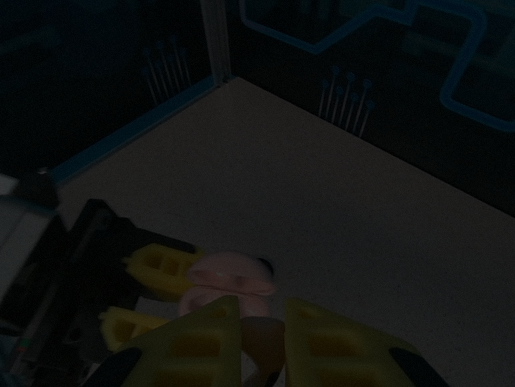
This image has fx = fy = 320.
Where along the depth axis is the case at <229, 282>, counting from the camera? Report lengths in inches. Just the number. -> 6.5
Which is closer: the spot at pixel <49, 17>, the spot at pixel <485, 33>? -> spot at pixel <485, 33>
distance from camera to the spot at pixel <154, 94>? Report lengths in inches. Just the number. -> 30.6
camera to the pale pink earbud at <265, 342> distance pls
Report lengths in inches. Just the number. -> 3.5
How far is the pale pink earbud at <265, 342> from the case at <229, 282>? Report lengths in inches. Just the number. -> 3.1
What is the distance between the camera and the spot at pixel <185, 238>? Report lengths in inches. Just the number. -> 21.8
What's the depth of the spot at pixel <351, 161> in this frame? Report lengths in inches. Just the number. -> 25.8
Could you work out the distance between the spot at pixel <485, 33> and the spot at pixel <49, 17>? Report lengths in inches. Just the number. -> 27.1
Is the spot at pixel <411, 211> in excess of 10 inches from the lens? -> yes
